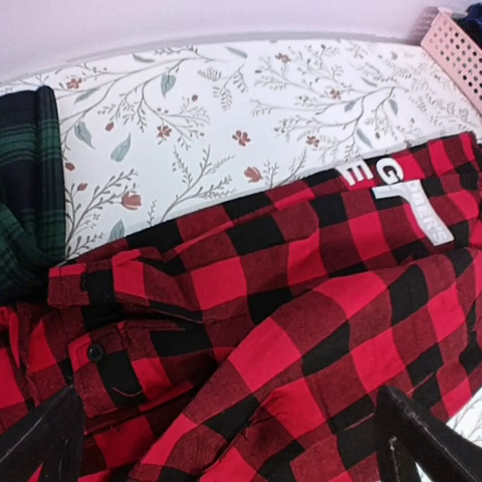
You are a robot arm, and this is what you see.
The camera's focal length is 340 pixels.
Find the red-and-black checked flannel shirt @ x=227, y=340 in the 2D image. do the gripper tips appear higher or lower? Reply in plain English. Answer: In the 2D image, the gripper tips appear lower than the red-and-black checked flannel shirt @ x=227, y=340.
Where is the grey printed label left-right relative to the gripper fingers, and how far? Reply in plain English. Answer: 18.5cm right, roughly.
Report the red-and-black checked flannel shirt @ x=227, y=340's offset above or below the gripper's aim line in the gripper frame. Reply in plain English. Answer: Go 6.0cm down.
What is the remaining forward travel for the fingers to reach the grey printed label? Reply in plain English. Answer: 24.2cm or so.
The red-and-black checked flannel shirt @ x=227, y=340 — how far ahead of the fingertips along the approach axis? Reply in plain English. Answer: 9.5cm or so.
